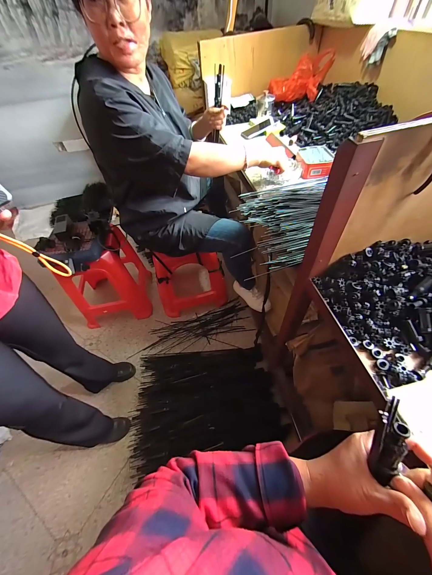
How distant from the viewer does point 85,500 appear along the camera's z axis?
0.92 meters

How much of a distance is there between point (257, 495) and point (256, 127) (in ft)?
4.37

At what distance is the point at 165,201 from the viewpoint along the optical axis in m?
0.84

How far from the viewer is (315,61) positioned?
1159mm

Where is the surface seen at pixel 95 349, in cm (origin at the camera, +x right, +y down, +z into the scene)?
(-71.7, 36.6, 134.4)

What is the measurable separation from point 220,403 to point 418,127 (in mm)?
1092

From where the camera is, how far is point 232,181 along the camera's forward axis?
1596mm

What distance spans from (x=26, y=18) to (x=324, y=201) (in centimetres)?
253.9

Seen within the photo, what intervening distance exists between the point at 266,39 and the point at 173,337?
1611 millimetres

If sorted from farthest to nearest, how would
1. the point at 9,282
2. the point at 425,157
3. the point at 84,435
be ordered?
the point at 84,435
the point at 9,282
the point at 425,157

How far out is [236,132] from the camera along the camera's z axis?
1.07 meters

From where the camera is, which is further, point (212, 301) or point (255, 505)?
point (212, 301)

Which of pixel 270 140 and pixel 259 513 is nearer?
pixel 259 513

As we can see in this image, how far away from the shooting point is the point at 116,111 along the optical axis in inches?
22.94

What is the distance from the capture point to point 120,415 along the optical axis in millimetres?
1114

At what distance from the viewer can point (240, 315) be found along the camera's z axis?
137.2cm

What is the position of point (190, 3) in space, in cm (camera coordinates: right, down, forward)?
(-18.6, -208.7, 166.0)

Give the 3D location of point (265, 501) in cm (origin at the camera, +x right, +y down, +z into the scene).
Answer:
(5.8, 25.4, 26.8)

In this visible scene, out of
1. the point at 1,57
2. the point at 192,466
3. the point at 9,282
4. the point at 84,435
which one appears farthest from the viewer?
the point at 1,57

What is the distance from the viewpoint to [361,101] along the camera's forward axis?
3.033 ft

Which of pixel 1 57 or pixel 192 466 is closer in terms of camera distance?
pixel 192 466

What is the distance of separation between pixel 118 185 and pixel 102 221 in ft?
1.00

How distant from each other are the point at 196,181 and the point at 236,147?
0.31 metres
